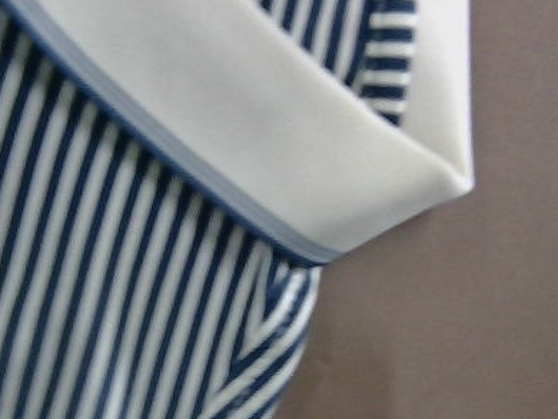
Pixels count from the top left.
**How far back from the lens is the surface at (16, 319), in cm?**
15.0 centimetres.

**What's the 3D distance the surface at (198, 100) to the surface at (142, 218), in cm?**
Straight line: 3.1 centimetres.

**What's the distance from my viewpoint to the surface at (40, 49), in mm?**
It's about 153 millimetres away.

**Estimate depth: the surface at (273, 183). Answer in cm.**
16.3 centimetres from the camera.

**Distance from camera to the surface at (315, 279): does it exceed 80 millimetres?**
Yes

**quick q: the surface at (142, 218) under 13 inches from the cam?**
Yes

